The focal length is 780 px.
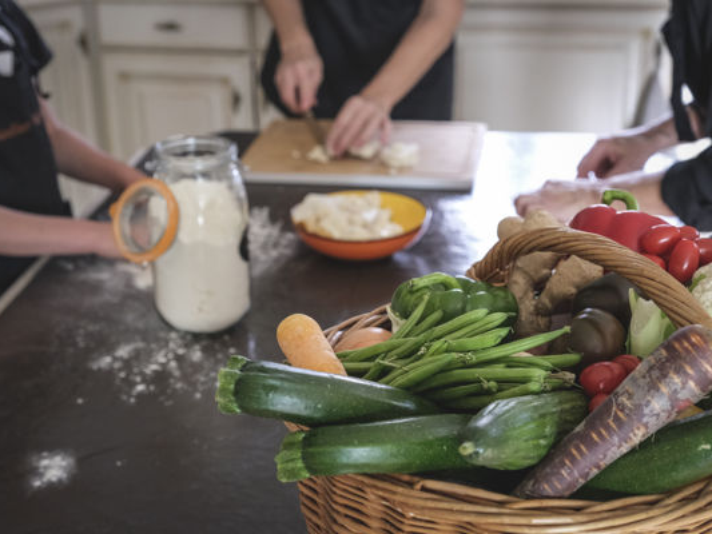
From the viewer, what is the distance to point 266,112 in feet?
11.2

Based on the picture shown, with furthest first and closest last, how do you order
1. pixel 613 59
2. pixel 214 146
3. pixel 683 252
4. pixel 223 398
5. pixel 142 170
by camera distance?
pixel 613 59 > pixel 142 170 > pixel 214 146 > pixel 683 252 > pixel 223 398

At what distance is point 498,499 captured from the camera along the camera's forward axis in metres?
0.57

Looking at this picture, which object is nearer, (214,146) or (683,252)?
(683,252)

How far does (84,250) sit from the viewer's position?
4.39ft

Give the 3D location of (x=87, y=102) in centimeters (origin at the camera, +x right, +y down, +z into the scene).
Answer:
(-120, -74, 349)

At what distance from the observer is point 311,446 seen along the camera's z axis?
59 cm

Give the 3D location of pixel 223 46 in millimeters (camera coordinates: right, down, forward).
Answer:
(-561, -937, 3318)

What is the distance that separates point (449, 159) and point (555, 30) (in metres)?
1.54

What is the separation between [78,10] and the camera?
330 centimetres

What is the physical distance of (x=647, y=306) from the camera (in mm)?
734

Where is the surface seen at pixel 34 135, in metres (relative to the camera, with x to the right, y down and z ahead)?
(-0.63, -0.26, 1.53)

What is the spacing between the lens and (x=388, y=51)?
7.53 feet

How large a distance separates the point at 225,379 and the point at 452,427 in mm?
184

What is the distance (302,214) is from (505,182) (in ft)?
1.77

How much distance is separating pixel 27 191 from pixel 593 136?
54.3 inches

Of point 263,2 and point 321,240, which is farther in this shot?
point 263,2

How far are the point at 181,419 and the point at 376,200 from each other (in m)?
0.63

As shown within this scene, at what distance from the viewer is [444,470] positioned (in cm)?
64

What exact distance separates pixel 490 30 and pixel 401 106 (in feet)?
3.36

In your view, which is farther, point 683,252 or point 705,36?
point 705,36

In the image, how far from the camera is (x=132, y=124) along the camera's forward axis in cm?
354

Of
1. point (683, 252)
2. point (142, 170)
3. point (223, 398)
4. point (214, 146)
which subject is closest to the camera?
point (223, 398)
